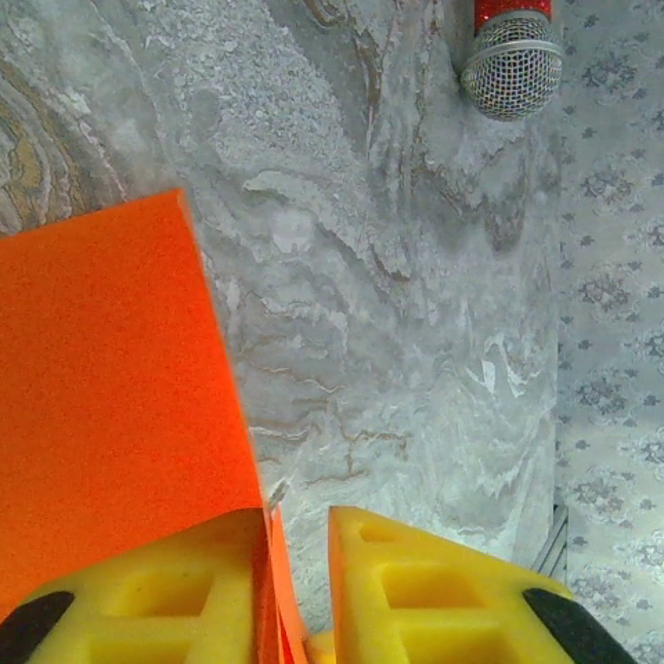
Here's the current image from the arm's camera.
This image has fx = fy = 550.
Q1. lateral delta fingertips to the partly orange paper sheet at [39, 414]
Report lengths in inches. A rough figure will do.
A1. Estimate: 2 in to the left.

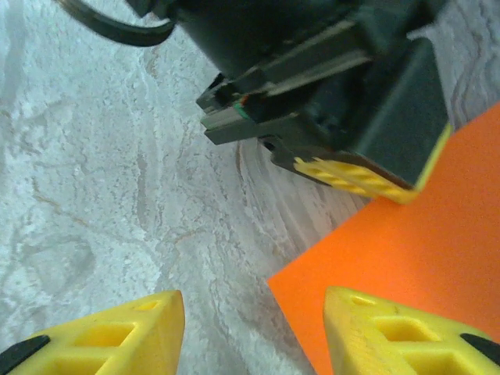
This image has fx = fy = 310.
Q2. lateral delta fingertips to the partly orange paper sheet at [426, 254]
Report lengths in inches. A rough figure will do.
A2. Estimate: 3 in to the right.

